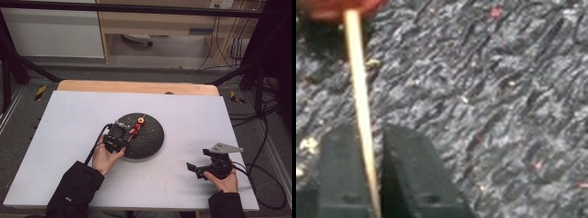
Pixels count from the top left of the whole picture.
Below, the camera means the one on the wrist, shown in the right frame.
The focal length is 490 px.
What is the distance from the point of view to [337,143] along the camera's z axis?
9.8 centimetres

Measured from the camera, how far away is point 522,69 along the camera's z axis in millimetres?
139

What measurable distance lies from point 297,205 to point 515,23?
8.3 cm

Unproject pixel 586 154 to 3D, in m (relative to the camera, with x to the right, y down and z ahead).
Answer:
(0.035, 0.012, 0.132)

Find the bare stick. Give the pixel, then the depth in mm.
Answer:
(355, 72), 109 mm

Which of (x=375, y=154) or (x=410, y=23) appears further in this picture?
(x=410, y=23)

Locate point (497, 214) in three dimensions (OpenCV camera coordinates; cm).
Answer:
(1.3, 2.5, 12.0)

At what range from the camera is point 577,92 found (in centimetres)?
13.9

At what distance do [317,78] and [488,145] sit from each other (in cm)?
4.6

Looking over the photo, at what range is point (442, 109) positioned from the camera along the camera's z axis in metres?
0.128

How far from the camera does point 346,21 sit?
11.9 cm

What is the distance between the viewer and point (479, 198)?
0.396 feet

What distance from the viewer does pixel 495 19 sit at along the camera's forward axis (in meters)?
0.142

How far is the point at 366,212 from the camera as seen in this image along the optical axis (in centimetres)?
7.6

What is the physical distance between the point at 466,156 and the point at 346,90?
0.113ft

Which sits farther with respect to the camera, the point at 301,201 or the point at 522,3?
the point at 522,3

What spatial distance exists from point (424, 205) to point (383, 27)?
69 mm

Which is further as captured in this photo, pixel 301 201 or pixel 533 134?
pixel 533 134
